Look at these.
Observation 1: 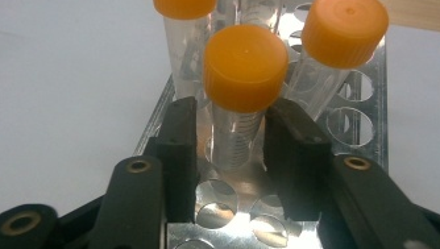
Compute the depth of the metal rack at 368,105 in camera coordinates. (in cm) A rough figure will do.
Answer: 13 centimetres
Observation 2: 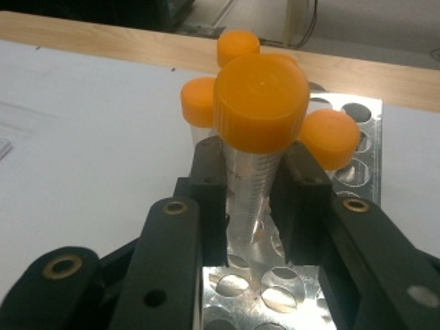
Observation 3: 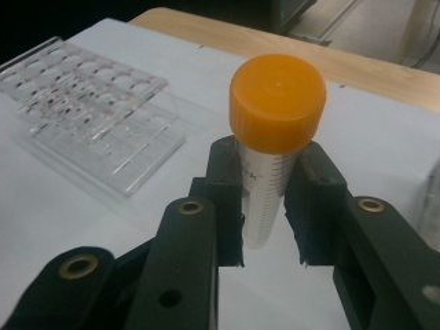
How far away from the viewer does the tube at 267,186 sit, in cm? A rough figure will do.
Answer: 9 centimetres
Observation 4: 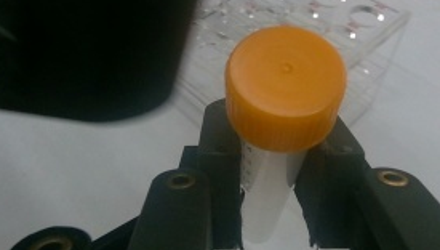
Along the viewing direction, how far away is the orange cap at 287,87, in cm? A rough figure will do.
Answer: 6 centimetres
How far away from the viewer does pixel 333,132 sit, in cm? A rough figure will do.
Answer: 8 centimetres
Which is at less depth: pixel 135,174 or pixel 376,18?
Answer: pixel 376,18
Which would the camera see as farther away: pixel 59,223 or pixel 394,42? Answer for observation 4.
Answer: pixel 394,42
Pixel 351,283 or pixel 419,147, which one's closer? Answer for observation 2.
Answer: pixel 351,283
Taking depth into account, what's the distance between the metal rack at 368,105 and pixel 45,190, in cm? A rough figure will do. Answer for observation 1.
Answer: 20 centimetres
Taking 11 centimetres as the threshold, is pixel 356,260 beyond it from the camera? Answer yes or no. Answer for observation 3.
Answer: no
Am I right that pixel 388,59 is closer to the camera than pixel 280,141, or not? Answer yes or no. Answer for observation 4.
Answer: no
